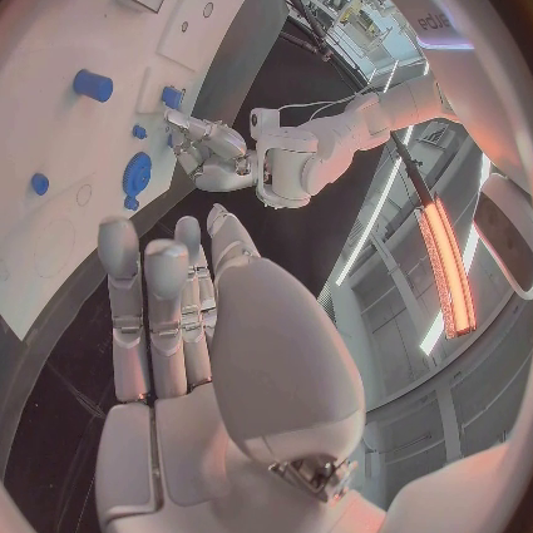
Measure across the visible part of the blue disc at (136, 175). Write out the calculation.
Physical size ≈ 5.7 cm
Opposite edges: (134, 196), (139, 153)
Apparent size = √((139 − 134)² + (196 − 153)²) = 43 px
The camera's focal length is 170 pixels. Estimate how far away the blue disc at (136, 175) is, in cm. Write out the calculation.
Distance = focal length × physical size ÷ apparent size = 170 × 5.7 ÷ 43 = 22.5 cm
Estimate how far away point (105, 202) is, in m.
0.191
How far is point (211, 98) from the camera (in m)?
0.317
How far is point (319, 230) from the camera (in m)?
1.187
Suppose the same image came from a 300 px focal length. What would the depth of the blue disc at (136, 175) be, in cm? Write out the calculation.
Distance = focal length × physical size ÷ apparent size = 300 × 5.7 ÷ 43 = 39.8 cm
